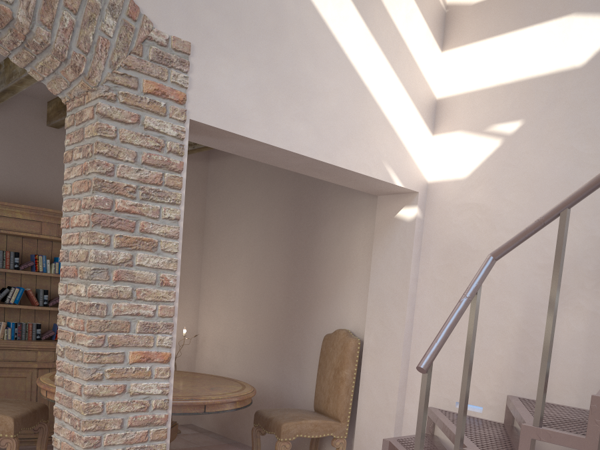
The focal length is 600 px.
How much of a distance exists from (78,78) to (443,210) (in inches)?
94.6

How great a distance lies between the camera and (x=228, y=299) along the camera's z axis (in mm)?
6085

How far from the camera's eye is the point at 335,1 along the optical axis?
3861 mm

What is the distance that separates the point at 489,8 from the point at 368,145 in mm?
1200

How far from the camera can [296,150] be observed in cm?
362

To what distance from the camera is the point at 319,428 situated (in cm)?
426

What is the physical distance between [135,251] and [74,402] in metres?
0.77

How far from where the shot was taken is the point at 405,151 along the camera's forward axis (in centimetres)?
424

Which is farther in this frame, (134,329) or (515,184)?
(515,184)

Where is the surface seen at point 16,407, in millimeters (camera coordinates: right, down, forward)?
(-1886, 1191, 3949)

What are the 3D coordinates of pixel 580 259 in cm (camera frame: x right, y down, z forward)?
(161, 18, 344)

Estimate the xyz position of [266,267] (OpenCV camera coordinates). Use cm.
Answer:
(-31, 39, 568)

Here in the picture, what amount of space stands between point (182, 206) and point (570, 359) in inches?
90.9

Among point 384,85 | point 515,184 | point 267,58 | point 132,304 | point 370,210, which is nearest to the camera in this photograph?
point 132,304

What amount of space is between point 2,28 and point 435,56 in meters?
2.72

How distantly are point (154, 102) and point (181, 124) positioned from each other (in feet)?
0.51

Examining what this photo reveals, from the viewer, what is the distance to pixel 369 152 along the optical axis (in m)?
4.01

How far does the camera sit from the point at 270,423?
4.30 metres

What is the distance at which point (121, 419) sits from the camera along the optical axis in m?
2.82

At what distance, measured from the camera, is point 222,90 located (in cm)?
332

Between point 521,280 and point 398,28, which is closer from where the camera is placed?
point 521,280

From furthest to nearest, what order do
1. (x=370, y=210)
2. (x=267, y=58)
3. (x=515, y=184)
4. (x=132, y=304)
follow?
(x=370, y=210) → (x=515, y=184) → (x=267, y=58) → (x=132, y=304)

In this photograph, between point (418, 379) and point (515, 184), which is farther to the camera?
point (418, 379)
